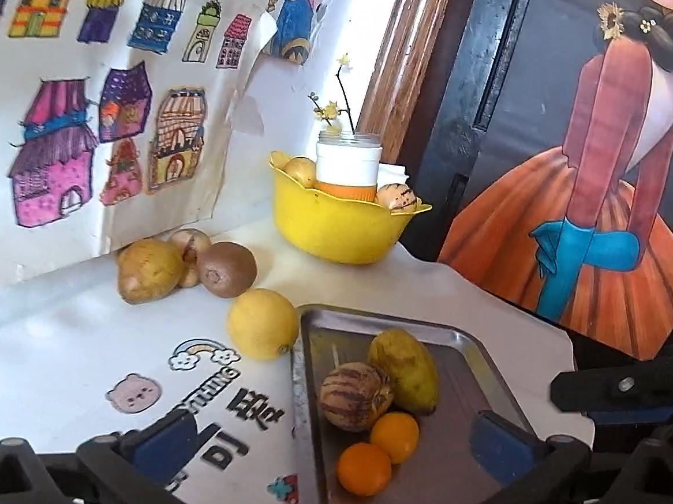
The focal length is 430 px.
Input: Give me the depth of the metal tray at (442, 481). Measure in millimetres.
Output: approximately 276 mm
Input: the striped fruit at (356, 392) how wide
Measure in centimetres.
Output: approximately 4.9 cm
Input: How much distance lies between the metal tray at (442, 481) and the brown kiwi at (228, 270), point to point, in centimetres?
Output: approximately 25.4 cm
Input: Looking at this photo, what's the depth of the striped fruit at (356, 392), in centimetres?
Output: approximately 27.5 cm
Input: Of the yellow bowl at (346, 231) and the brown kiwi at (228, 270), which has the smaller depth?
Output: the brown kiwi
